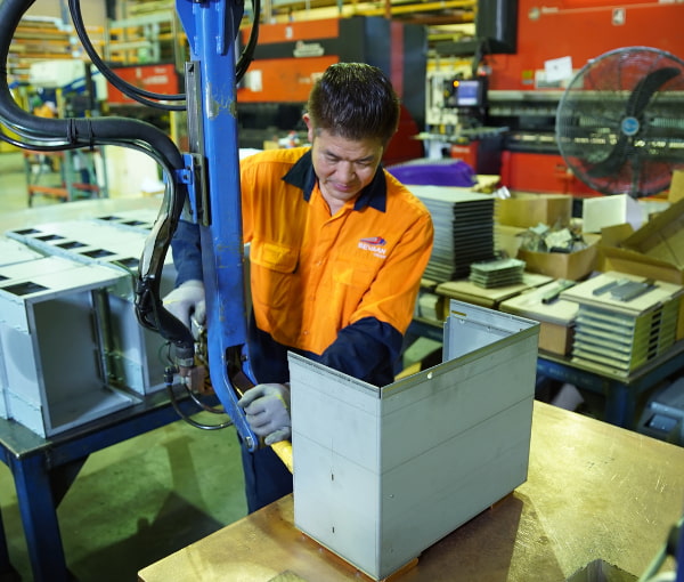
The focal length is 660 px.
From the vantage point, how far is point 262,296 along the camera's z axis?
1536 millimetres

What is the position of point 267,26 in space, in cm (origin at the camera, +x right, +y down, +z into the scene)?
(-48, -170, 422)

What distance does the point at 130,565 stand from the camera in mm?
2125

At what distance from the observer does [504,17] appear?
3.41 meters

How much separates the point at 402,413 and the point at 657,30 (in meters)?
2.97

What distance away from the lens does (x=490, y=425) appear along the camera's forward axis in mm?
989

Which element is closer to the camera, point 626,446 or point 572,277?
point 626,446

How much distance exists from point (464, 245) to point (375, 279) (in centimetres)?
114

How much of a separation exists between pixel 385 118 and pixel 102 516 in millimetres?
1856

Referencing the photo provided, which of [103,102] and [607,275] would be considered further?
[103,102]

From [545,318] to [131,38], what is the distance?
605 cm

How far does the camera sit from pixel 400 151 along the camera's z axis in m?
3.96

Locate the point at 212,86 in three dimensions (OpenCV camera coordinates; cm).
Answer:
(-21, -34, 109)

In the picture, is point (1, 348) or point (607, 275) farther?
point (607, 275)

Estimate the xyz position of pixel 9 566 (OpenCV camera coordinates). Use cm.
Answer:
(-104, 87, 207)

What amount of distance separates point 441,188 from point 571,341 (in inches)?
33.9

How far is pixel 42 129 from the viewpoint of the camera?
105 cm

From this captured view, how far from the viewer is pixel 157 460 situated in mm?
2740

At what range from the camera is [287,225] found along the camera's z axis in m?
1.48

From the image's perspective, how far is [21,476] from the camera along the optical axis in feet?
5.00

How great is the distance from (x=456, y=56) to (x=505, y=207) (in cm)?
124

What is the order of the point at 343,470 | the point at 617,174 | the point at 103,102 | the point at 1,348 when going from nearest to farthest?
the point at 343,470, the point at 1,348, the point at 617,174, the point at 103,102

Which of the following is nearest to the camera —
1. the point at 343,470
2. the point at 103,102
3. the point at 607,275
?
the point at 343,470
